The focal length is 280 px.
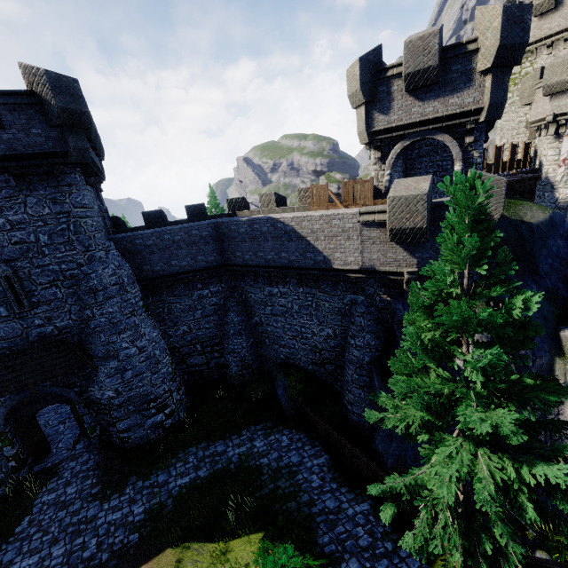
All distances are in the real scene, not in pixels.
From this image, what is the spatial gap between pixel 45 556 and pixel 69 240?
40.6ft

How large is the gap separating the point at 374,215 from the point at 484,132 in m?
6.52

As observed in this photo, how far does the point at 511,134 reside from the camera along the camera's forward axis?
2552cm

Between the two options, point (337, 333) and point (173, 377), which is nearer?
point (337, 333)

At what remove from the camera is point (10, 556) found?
10.8 meters

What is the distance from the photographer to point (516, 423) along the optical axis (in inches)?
249

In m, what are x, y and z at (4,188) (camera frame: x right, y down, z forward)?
(-11.21, -3.83, 11.41)

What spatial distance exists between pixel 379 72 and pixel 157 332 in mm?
17144

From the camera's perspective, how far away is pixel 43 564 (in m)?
10.4

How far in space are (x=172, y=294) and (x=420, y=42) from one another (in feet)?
56.8

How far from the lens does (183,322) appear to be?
18062 millimetres

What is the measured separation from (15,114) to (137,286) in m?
8.12

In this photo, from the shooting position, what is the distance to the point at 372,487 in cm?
727

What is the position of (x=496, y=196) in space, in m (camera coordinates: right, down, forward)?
(8.03, -3.30, 10.73)

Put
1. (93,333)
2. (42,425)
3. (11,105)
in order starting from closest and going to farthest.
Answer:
(11,105), (93,333), (42,425)

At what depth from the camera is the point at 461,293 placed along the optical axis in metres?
6.79

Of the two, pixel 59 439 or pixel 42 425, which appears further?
pixel 42 425

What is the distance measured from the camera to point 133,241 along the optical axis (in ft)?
51.1

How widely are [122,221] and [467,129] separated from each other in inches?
812

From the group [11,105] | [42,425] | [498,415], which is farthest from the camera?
[42,425]

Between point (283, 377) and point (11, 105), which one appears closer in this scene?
point (11, 105)

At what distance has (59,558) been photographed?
10469 millimetres

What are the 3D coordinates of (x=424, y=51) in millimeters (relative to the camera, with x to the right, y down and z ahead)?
(5828, -9651, 11766)
